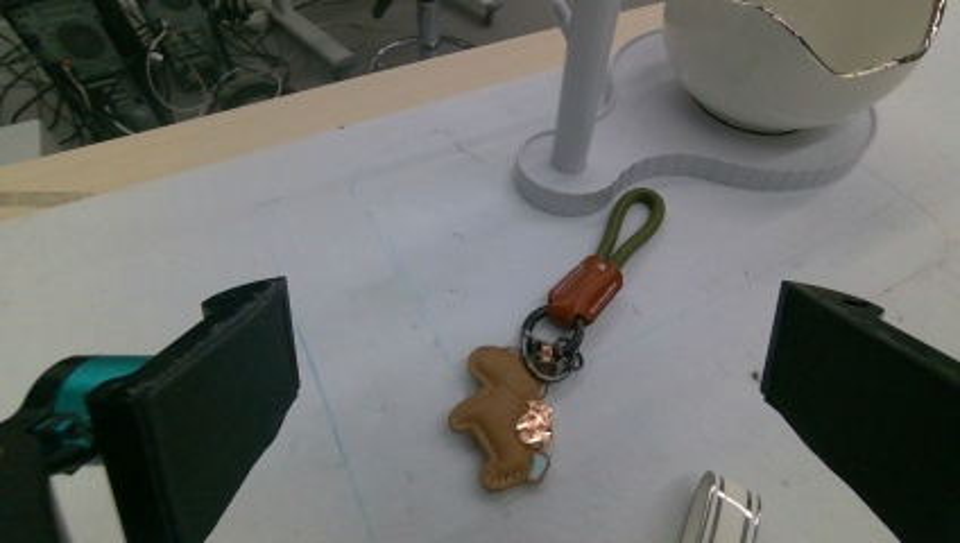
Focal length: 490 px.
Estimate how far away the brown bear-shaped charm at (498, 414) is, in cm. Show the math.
Actual size ~ 5.5 cm
Edges: (498, 349), (498, 489)
Size in the image = 489 - 349 = 140 px
Depth = focal length * actual size / size in the image = 490 * 5.5 / 140 = 19.2 cm
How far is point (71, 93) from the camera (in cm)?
113.9
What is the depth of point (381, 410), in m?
0.201
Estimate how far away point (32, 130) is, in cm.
106.6
